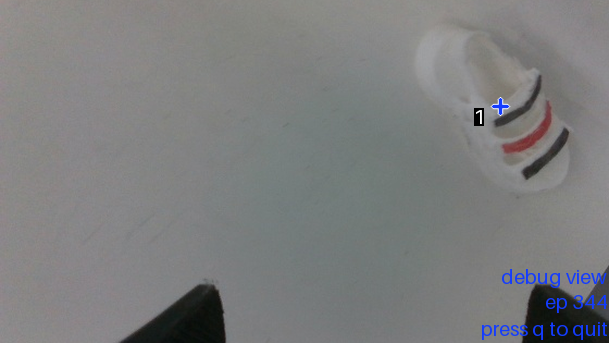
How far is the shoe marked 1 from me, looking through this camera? 27.5 cm
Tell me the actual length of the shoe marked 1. 12.9 cm
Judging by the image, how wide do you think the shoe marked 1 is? 5.7 cm
